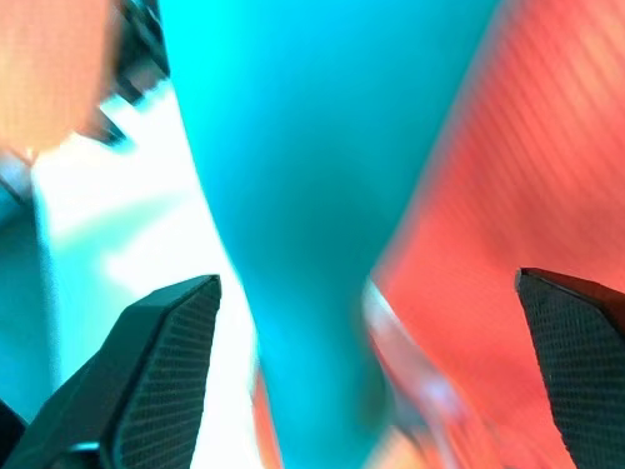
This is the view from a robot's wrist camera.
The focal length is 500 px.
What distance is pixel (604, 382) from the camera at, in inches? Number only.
2.8

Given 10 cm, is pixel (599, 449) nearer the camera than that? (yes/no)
yes

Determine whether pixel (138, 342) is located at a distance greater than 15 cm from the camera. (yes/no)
no

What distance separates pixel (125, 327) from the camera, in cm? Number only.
7.6

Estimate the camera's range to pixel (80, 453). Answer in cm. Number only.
5.7

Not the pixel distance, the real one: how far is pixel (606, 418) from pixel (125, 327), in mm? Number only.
74

